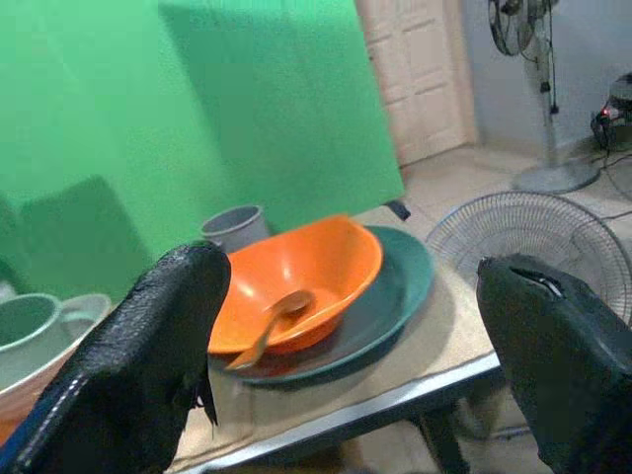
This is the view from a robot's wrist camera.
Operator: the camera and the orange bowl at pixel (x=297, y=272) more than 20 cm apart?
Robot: Yes
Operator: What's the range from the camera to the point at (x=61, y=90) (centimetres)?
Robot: Around 48.3 cm
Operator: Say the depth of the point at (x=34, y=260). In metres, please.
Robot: Around 0.547 m
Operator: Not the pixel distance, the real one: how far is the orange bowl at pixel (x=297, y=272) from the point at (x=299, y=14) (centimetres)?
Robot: Around 31.7 cm
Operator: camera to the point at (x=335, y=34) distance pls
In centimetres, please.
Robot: Around 50.5 cm
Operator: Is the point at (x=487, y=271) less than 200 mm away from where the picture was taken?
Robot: Yes
